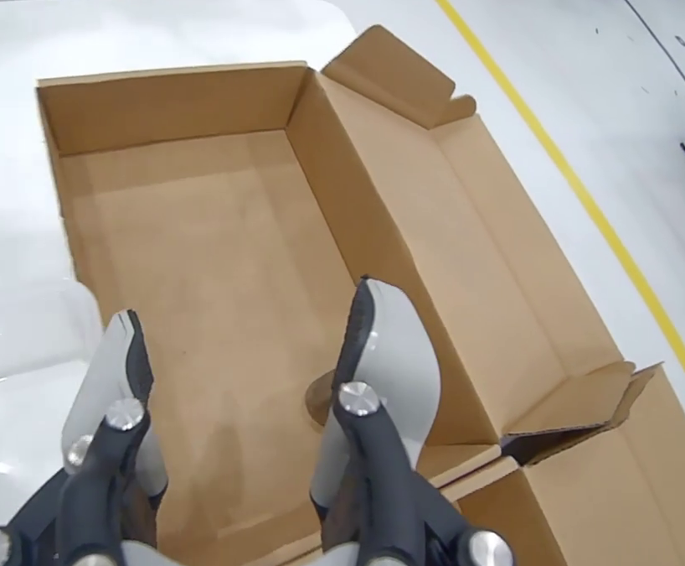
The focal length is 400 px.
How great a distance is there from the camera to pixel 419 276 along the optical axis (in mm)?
290

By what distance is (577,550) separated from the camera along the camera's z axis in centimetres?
25.6

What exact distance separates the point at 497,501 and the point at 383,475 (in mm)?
248

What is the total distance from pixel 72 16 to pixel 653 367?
2.064 ft

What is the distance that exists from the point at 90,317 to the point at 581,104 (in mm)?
2582

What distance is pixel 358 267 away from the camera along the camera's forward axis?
0.34 m

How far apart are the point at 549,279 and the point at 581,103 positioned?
86.20 inches

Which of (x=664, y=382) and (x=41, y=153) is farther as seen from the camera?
(x=664, y=382)

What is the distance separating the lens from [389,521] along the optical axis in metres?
0.07

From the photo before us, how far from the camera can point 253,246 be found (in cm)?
32.1

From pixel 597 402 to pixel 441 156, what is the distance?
0.974 feet

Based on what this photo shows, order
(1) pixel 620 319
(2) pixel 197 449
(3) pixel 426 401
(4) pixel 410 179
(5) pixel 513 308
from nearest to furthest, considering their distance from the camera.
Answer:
(3) pixel 426 401 → (2) pixel 197 449 → (4) pixel 410 179 → (5) pixel 513 308 → (1) pixel 620 319

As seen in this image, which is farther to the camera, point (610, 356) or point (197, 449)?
point (610, 356)

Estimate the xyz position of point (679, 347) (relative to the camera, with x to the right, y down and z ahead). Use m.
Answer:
(1.249, 0.241, 1.662)

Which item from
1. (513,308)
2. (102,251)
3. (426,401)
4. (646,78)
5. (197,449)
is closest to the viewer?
(426,401)

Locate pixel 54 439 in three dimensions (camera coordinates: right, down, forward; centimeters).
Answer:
(-17.8, 9.8, 21.1)

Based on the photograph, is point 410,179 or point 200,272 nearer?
point 200,272

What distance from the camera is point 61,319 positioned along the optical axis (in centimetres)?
18.5

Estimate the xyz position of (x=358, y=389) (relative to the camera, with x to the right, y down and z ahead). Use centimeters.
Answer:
(0.3, 2.4, 9.3)

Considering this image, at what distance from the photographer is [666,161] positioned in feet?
7.86

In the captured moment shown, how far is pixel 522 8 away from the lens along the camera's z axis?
2.49 m

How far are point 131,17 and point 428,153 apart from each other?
0.33 m

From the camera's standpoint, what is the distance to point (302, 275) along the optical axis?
1.079 ft
